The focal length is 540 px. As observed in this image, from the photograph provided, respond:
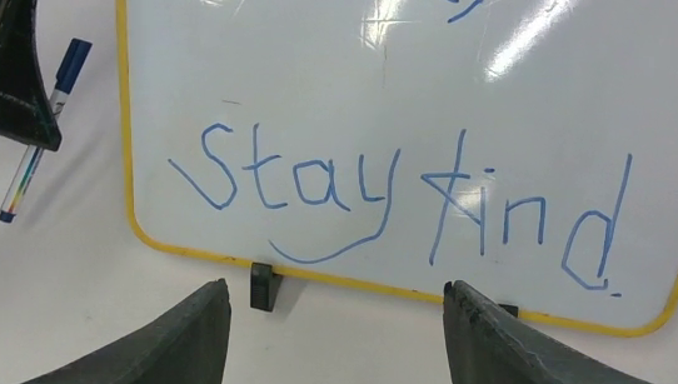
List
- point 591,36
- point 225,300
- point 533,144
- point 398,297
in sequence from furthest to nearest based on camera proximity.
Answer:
point 398,297, point 533,144, point 591,36, point 225,300

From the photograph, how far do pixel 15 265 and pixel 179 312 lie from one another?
13.36 inches

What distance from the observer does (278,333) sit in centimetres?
35.4

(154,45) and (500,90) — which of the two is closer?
(500,90)

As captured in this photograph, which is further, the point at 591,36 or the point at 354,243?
the point at 354,243

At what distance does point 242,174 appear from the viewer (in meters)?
0.334

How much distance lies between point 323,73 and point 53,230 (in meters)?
0.247

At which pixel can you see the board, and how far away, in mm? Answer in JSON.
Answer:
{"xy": [566, 78], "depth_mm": 284}

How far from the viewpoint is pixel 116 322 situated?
1.187 feet

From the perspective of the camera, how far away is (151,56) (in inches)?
12.61

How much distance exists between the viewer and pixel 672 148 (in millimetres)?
286

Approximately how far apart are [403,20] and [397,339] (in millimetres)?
196

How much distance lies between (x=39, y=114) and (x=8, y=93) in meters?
0.030

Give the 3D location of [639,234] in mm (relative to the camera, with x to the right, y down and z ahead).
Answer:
(171, 24, 303)

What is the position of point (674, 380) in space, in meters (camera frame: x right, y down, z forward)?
(0.213, 0.120, 0.332)

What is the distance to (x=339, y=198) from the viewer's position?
1.074ft

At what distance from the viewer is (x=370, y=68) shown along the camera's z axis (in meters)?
0.300

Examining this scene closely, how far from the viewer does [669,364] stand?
337 mm
